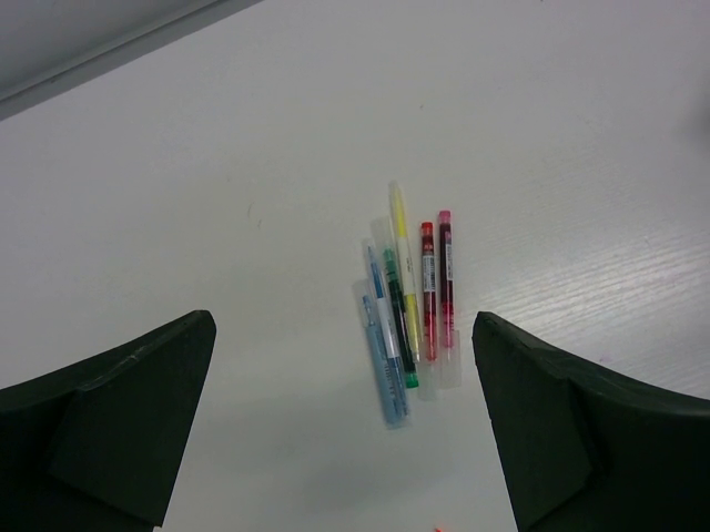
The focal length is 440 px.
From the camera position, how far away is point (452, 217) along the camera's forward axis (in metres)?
0.356

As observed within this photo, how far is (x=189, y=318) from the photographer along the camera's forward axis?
136mm

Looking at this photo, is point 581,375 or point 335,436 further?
point 335,436

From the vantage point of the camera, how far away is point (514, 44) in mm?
374

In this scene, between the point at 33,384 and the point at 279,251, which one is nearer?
the point at 33,384

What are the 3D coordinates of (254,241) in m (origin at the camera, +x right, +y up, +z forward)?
(-0.092, 0.027, 0.387)

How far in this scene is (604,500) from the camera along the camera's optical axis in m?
0.074

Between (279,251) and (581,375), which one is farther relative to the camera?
(279,251)

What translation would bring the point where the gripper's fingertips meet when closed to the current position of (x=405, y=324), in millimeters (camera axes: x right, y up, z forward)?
(43, -25, 191)

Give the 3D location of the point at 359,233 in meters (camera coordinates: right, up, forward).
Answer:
(0.002, 0.033, 0.369)

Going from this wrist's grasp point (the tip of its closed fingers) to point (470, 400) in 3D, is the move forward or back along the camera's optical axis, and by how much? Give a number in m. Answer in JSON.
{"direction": "forward", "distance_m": 0.176}

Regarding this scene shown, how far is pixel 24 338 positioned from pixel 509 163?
1.571 ft

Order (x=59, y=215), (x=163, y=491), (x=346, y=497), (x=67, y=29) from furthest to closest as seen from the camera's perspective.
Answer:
(x=67, y=29) > (x=59, y=215) > (x=346, y=497) > (x=163, y=491)

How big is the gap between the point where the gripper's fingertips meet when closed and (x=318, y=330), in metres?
0.214

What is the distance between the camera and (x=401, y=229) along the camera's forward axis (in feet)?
1.173

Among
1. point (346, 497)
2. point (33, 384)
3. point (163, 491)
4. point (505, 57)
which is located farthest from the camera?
point (505, 57)

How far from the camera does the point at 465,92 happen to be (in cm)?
37.5

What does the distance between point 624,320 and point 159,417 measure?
320 mm

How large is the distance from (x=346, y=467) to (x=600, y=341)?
212 millimetres

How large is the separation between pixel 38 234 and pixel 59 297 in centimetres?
7.6

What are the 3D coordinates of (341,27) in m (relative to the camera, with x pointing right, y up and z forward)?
(-0.016, 0.235, 0.414)

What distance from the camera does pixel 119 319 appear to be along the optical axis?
400 millimetres

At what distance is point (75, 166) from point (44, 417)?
0.466 m

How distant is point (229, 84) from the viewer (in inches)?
16.82

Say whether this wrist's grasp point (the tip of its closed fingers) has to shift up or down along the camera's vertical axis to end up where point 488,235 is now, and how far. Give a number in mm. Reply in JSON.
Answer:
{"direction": "up", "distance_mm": 45}

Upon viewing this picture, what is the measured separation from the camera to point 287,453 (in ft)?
1.130

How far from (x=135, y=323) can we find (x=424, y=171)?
11.55 inches
